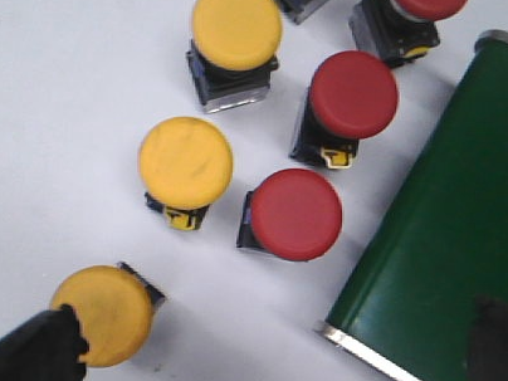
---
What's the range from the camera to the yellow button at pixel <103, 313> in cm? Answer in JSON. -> {"value_cm": 23}
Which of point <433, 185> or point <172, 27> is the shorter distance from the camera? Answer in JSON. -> {"value": "point <433, 185>"}
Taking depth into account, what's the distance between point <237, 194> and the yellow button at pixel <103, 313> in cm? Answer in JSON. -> {"value_cm": 11}
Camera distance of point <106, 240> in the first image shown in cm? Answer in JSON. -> {"value_cm": 31}
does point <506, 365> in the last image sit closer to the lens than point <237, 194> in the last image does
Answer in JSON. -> {"value": true}
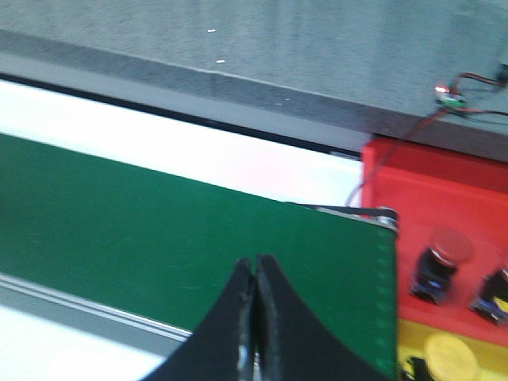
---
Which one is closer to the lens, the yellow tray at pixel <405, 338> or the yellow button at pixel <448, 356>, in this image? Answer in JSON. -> {"value": "yellow button"}
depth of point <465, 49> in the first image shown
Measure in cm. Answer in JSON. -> {"value_cm": 35}
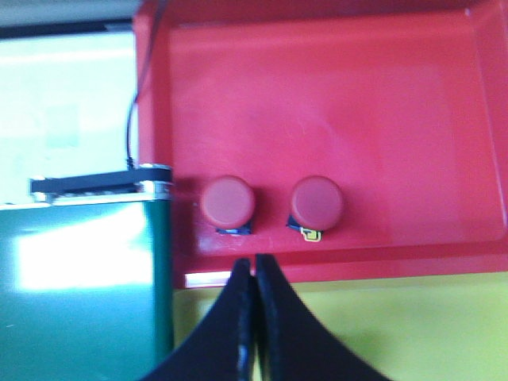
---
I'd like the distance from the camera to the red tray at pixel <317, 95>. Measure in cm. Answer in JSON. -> {"value_cm": 36}
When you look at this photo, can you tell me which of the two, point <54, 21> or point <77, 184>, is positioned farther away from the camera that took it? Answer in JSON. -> {"value": "point <54, 21>"}
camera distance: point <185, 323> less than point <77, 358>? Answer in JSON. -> {"value": false}
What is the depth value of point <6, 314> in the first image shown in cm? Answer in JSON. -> {"value_cm": 30}
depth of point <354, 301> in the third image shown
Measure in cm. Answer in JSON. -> {"value_cm": 33}
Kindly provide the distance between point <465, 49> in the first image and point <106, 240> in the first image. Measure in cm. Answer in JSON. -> {"value_cm": 22}
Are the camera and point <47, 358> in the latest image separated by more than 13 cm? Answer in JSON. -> {"value": true}
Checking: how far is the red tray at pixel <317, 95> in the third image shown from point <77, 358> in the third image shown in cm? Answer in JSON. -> {"value_cm": 28}
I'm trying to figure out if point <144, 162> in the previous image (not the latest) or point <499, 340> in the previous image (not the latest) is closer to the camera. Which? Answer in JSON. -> {"value": "point <499, 340> in the previous image (not the latest)"}
